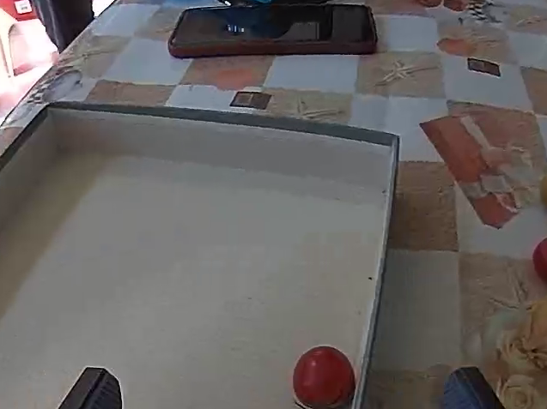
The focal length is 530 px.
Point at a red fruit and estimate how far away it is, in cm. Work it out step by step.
Location: (324, 375)
Edges: (293, 378), (355, 378)
Span in the image = 355 - 293 = 62 px
Actual span ~ 2.3 cm
Depth = focal length * actual span / span in the image = 530 * 2.3 / 62 = 19.7 cm
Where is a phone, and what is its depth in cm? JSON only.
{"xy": [281, 27], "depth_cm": 39.5}
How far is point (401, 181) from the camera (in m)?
0.283
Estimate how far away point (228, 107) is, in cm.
33.7
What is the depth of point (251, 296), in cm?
23.5
